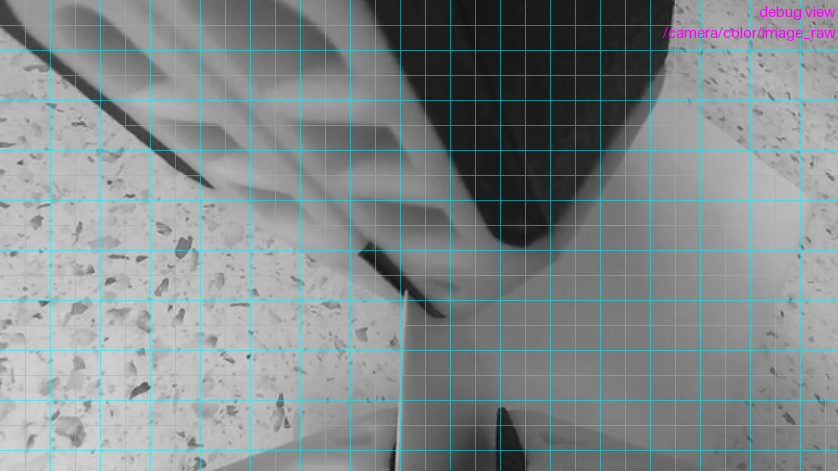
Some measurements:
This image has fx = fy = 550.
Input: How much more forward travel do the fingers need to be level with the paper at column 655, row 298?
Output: 1.8 inches
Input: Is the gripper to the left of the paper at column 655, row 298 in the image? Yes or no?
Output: yes
